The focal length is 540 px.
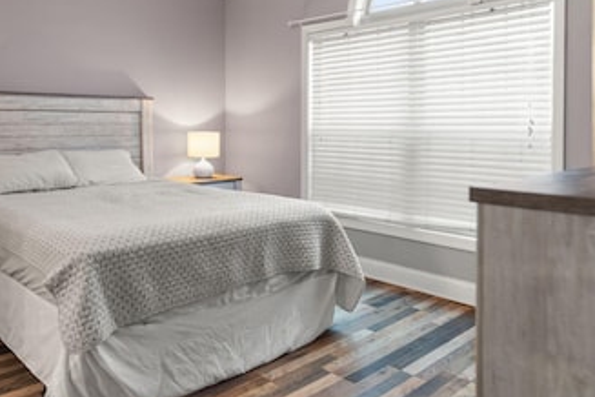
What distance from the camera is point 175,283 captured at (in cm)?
225

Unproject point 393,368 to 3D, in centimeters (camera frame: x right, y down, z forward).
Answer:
(44, 78, 270)

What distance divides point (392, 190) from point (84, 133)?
2.36 metres

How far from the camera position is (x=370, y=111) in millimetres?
4017

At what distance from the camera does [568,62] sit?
10.2 feet

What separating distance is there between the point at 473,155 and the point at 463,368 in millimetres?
1377

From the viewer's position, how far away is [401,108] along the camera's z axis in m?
3.86

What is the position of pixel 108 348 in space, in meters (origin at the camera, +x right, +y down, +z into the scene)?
(-0.73, 0.57, 2.10)

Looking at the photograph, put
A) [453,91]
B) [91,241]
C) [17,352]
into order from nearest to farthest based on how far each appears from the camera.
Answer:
[91,241] → [17,352] → [453,91]

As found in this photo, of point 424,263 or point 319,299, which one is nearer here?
point 319,299

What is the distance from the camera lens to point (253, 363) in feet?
8.64

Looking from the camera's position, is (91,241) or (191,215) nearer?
(91,241)

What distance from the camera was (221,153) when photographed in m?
5.06

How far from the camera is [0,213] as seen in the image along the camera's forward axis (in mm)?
2718

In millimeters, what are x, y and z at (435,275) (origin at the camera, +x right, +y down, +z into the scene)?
(898, 492, 3781)

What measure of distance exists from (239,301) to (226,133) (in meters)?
2.76

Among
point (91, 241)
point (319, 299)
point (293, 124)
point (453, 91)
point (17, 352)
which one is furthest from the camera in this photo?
point (293, 124)

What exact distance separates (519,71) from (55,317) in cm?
283

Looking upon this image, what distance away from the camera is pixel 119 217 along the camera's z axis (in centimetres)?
250

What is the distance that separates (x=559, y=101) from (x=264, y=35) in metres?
2.45

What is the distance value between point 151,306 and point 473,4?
104 inches

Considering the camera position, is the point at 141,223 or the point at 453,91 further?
the point at 453,91

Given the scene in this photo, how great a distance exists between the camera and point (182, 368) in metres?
2.35
